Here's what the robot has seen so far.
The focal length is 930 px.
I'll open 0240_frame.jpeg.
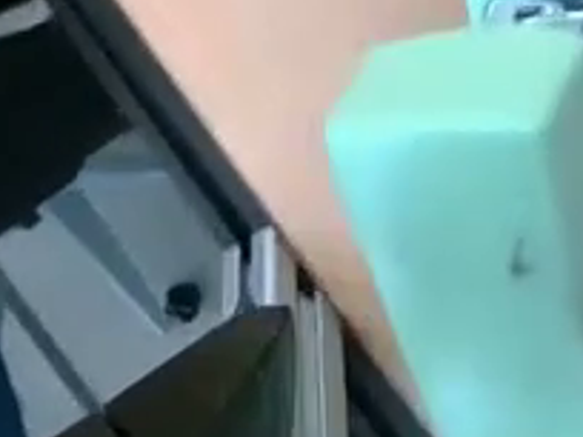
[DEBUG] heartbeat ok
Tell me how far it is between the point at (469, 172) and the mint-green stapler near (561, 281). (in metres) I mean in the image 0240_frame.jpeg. Close to 0.017 meters.
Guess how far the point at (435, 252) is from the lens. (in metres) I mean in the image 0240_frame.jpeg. Estimated at 0.105 meters.
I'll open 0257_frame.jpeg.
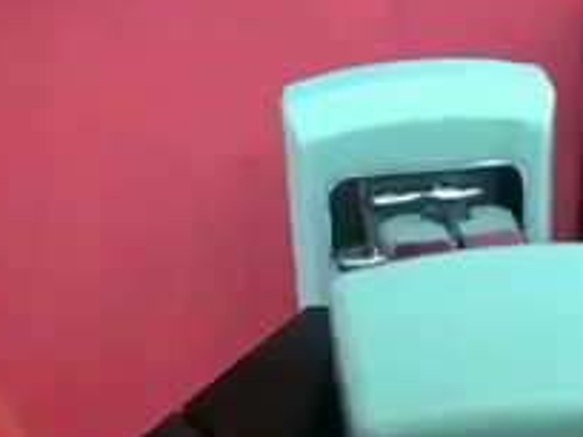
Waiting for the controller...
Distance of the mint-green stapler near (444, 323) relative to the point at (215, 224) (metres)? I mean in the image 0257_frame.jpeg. 0.100 meters or so.
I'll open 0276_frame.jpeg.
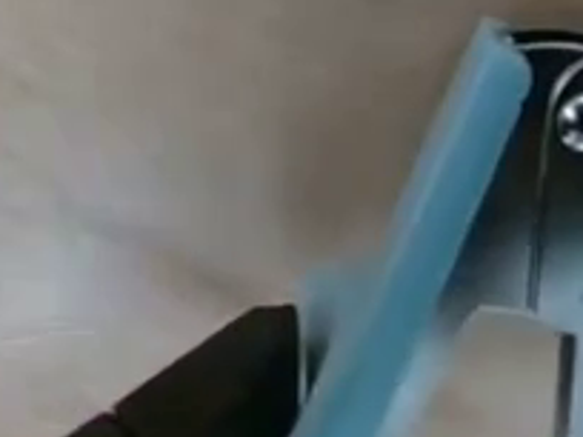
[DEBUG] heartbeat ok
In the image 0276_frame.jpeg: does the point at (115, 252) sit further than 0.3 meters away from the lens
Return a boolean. false
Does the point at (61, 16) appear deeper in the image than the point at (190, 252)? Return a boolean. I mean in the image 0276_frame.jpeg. false
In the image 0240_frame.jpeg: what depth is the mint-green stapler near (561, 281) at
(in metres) Roughly 0.101 meters from the viewpoint.
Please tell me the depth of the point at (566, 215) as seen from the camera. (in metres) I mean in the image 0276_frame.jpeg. The depth is 0.085 meters.
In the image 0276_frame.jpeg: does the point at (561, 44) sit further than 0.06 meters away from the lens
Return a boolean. true
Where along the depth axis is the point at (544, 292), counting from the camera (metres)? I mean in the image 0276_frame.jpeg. Its depth is about 0.088 meters.
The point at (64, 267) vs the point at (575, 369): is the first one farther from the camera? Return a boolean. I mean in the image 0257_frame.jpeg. true
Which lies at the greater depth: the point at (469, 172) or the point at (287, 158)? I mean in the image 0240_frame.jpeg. The point at (287, 158), by depth.
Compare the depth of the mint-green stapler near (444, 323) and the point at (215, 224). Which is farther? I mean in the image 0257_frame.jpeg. Looks like the point at (215, 224).
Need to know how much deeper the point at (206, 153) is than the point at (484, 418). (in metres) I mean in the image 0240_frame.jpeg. 0.082 meters, approximately.
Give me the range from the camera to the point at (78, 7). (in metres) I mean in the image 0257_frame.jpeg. 0.180 meters.
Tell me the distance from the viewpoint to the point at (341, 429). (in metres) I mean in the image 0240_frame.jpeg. It's about 0.197 meters away.
